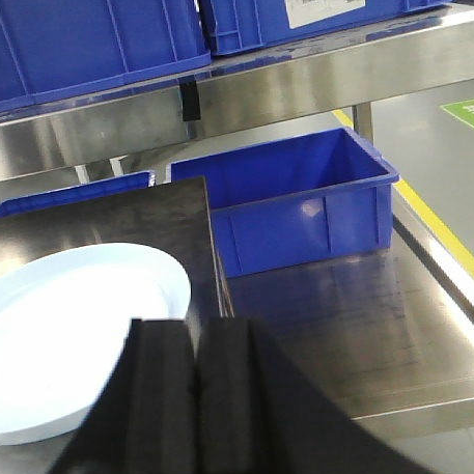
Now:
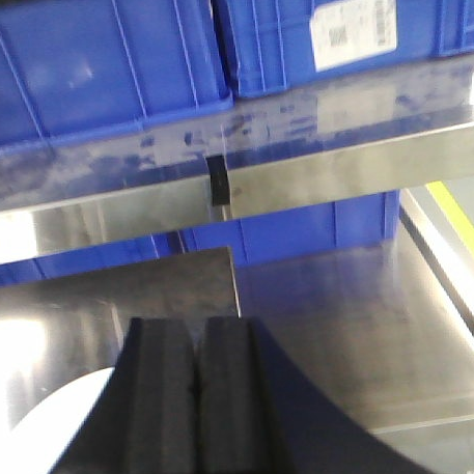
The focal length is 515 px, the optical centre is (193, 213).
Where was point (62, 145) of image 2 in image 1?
[46, 100]
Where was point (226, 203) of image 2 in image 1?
[197, 119]
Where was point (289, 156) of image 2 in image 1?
[258, 66]
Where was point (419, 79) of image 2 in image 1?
[388, 29]
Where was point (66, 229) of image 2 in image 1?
[40, 147]
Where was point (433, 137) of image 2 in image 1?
[395, 41]
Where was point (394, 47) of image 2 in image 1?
[363, 5]
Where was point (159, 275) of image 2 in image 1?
[132, 200]
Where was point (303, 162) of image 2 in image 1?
[270, 70]
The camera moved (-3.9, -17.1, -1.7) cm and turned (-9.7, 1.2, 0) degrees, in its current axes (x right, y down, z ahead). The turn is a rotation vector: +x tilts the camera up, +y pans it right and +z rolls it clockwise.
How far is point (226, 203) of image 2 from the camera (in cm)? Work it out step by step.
In image 1: (197, 119)
Lens distortion: small
Corrected for the turn = (197, 119) rotated by (9.7, -1.2, 0) degrees = (186, 25)
Shift in y = 25 − 203 = -178 px
Pixels from centre = 25 − 213 = -188 px
Depth = (focal length × move down − pixels from centre × move ahead) / shift = (515 × (-17.1) − (-188) × (-1.7)) / (-178) = (-8806.5 − 319.6) / (-178) = -9126.1 / (-178) = 51.3 cm
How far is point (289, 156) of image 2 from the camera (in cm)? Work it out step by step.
In image 1: (258, 66)
Lens distortion: small
Corrected for the turn = (258, 66) rotated by (9.7, -1.2, 0) degrees = (251, -34)
Shift in y = -34 − 156 = -190 px
Pixels from centre = -34 − 213 = -247 px
Depth = (focal length × move down − pixels from centre × move ahead) / shift = (515 × (-17.1) − (-247) × (-1.7)) / (-190) = (-8806.5 − 419.9) / (-190) = -9226.4 / (-190) = 48.6 cm
